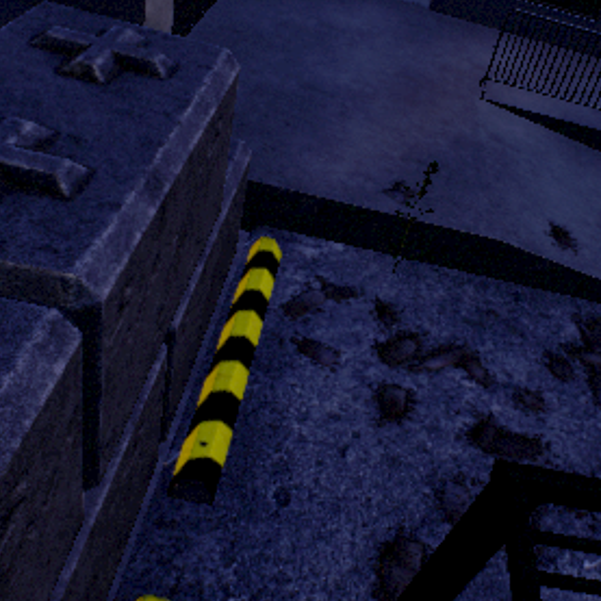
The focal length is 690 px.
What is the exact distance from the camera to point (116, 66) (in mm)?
3013

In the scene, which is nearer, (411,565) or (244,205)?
(411,565)

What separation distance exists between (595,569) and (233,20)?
6763mm

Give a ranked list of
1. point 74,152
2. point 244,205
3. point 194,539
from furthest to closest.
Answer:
point 244,205
point 194,539
point 74,152

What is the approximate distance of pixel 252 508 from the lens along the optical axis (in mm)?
3707

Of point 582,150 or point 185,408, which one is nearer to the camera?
point 185,408

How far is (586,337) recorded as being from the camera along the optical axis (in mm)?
5269

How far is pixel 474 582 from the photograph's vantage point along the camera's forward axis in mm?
3551

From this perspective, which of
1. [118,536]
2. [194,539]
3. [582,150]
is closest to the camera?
[118,536]

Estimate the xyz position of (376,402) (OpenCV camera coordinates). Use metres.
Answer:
(0.50, 0.64, 4.40)

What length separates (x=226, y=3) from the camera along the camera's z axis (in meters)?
8.37

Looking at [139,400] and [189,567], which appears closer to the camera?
[139,400]

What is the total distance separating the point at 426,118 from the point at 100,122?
4.92 meters

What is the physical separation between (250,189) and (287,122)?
113cm

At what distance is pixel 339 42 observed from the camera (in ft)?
26.7

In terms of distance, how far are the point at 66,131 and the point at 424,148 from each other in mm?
4420

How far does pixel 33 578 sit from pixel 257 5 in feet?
25.7

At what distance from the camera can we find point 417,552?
3642 millimetres

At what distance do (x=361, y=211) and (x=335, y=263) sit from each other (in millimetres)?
461

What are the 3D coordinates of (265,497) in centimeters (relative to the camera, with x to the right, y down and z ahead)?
(-15, 103, 377)

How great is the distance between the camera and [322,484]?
3875 millimetres

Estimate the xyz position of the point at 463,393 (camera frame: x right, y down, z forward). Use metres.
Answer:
(1.11, 0.62, 4.57)

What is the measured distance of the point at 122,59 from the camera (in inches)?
119
